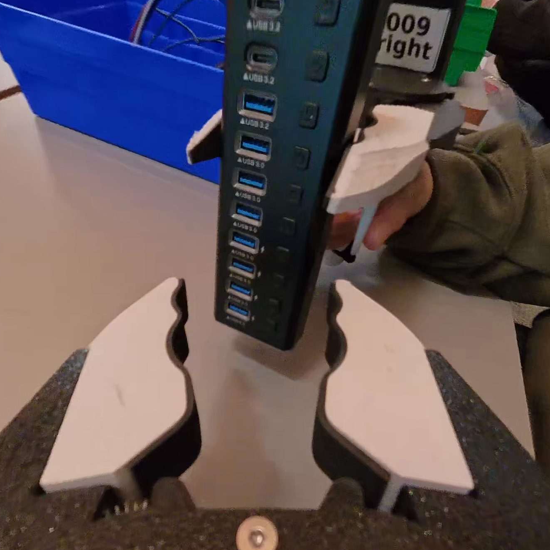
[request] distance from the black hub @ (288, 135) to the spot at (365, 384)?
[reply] Approx. 88 mm
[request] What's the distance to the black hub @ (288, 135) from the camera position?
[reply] Approx. 123 mm
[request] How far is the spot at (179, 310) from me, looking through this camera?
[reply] Approx. 104 mm
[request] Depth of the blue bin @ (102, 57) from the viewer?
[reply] Approx. 300 mm
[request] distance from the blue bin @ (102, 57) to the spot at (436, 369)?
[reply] Approx. 353 mm
